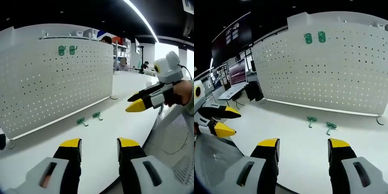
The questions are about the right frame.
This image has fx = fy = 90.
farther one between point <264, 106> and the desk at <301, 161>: Point <264, 106>.
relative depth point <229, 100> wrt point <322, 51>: 27.0cm.
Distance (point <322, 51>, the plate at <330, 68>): 7.1cm.
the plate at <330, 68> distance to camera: 27.6cm.
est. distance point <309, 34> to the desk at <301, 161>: 42.1cm.
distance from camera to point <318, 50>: 26.5cm.
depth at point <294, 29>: 26.2cm.
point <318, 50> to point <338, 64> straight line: 8.9cm.
